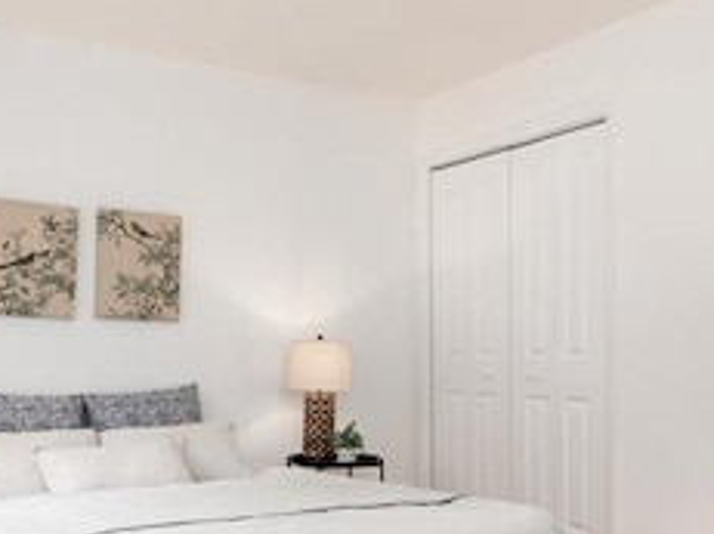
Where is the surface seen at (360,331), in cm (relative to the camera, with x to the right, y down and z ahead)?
(1, 38, 570)

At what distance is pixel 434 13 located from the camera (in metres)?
4.54

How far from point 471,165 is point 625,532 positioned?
7.13ft

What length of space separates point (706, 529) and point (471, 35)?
247 cm

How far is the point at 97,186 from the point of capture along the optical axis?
4885mm

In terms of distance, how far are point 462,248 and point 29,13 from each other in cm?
257

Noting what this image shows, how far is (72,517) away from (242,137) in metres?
2.80

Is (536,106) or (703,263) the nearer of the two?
(703,263)

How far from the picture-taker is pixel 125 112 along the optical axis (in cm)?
500

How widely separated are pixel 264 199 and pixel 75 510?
260 centimetres

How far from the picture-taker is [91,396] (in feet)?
15.0

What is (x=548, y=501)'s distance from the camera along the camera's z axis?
4.92 meters

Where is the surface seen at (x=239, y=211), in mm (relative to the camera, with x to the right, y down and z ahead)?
(-641, -292, 5331)

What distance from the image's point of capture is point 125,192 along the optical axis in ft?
16.3

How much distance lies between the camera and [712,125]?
4213 mm

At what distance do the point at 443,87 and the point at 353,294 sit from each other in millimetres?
1282

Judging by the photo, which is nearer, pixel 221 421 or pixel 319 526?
pixel 319 526

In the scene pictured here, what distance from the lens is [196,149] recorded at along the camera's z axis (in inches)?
205

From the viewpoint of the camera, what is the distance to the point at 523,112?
5184 mm

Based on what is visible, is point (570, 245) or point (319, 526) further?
point (570, 245)

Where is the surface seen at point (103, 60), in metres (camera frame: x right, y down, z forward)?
(-1.27, -1.03, 4.95)

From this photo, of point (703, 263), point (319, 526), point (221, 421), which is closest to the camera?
point (319, 526)

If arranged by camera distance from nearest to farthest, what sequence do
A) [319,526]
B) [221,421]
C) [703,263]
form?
1. [319,526]
2. [703,263]
3. [221,421]
